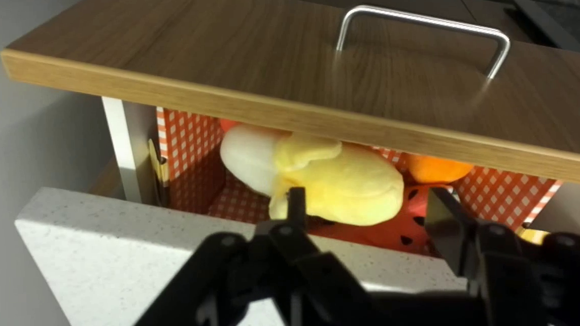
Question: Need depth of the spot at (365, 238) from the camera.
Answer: The spot at (365, 238) sits about 280 millimeters away.

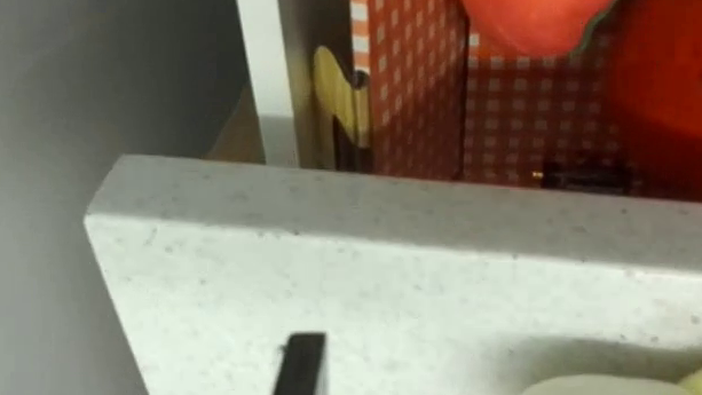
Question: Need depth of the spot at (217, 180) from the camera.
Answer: The spot at (217, 180) sits about 252 millimeters away.

